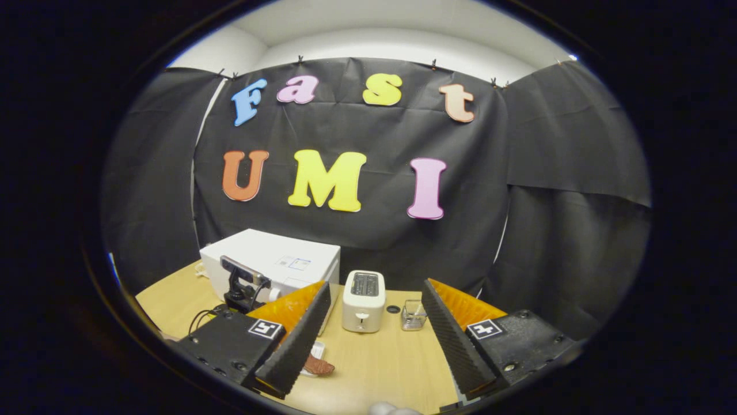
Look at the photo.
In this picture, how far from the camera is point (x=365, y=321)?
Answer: 0.449 metres
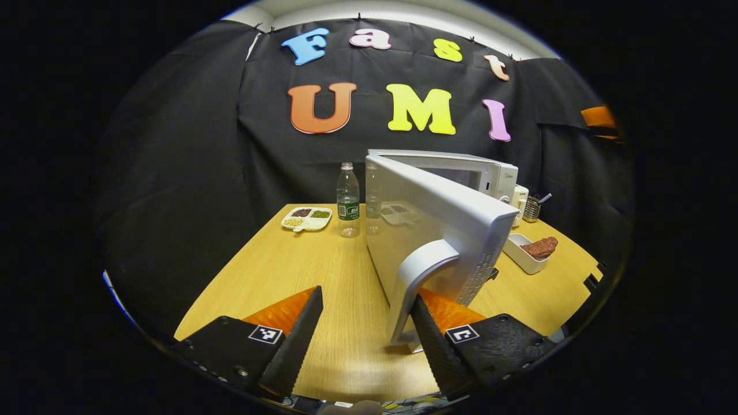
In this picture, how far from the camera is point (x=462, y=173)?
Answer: 0.437 metres
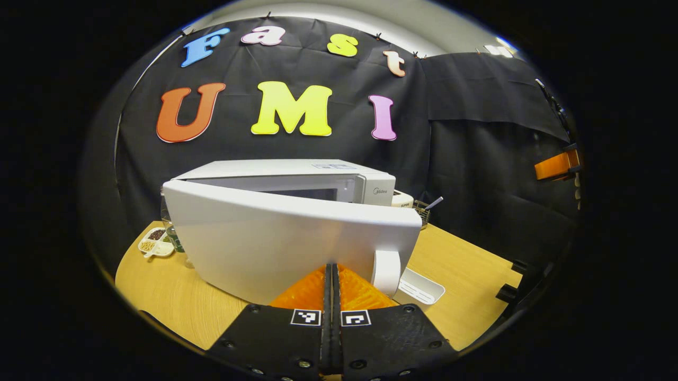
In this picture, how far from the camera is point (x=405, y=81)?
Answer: 0.760 metres
